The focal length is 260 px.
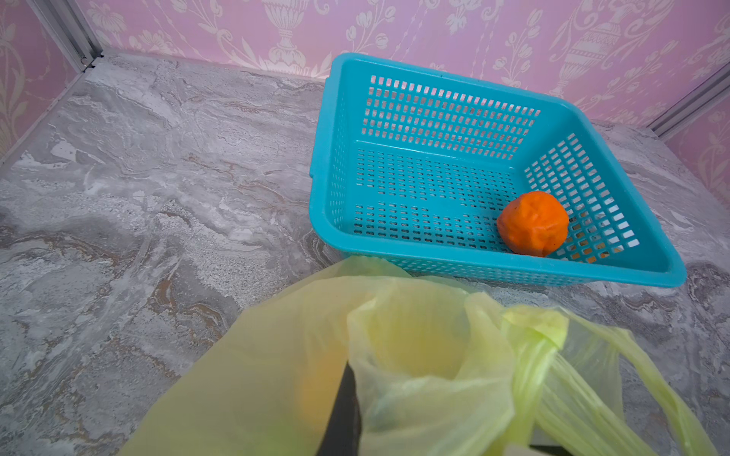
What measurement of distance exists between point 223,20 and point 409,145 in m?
0.36

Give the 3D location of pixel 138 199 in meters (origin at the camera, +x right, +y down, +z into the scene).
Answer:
(-0.252, -0.026, 0.288)

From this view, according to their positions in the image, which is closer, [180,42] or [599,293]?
[599,293]

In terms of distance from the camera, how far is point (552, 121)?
372mm

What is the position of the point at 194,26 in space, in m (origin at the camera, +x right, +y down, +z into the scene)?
(-0.274, -0.303, 0.419)

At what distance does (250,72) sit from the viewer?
1.440ft

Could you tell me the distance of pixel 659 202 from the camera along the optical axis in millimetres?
464

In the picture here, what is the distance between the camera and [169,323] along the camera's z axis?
234 millimetres

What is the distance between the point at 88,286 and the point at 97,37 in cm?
43.2

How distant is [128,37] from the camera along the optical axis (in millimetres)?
426

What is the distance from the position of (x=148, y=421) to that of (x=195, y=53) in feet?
1.67

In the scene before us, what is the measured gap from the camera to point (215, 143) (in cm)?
35.0

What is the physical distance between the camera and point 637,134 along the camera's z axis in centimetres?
58.1

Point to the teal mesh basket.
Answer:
(434, 76)

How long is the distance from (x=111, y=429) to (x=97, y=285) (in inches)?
4.62

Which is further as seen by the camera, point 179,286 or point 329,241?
point 179,286

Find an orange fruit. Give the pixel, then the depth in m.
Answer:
[533,223], 0.294 m

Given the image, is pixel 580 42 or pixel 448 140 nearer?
pixel 448 140

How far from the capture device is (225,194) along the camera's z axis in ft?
1.02
